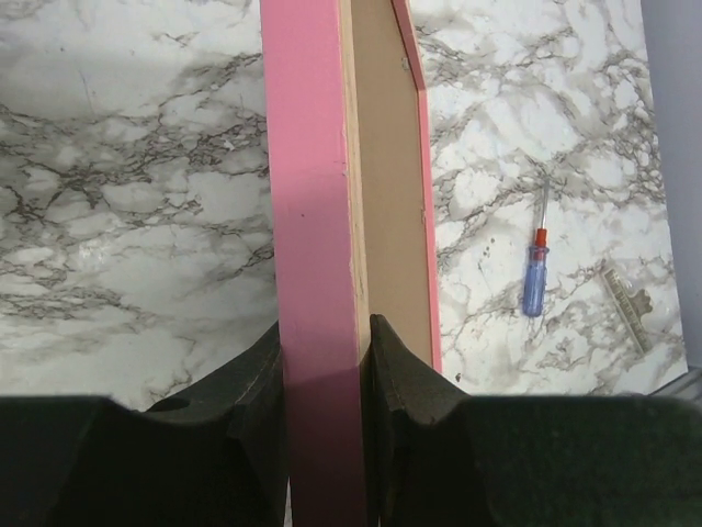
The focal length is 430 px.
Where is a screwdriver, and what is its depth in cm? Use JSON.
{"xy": [534, 282], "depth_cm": 49.7}
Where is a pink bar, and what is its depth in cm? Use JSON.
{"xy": [301, 30], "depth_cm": 11.0}
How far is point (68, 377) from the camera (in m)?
0.29
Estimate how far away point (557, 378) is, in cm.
53.0
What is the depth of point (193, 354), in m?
0.33
